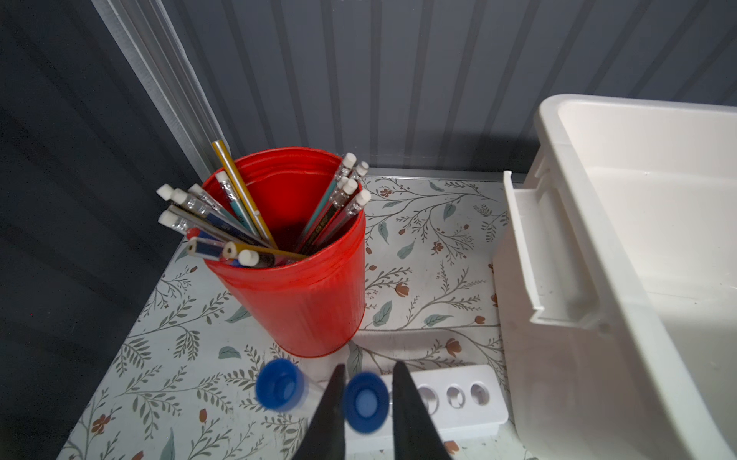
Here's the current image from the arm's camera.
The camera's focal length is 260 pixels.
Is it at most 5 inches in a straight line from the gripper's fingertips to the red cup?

Yes

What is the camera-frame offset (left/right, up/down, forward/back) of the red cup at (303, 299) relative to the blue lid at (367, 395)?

Left 1.6 inches, up 0.6 inches, forward 2.7 inches

